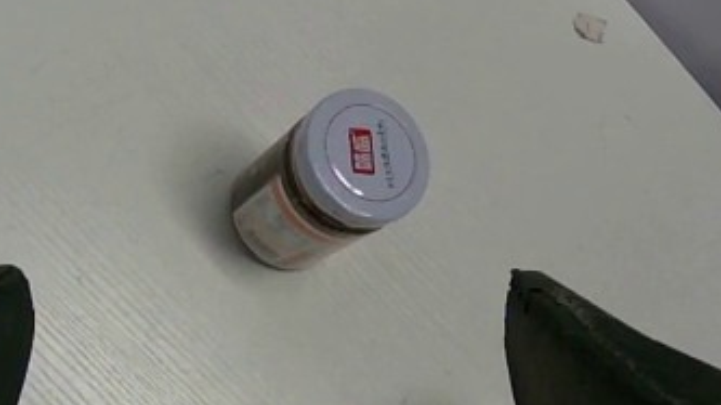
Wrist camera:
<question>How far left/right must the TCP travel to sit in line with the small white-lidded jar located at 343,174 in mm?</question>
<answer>24 to the right</answer>
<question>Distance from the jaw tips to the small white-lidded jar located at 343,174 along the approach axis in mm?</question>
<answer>151</answer>
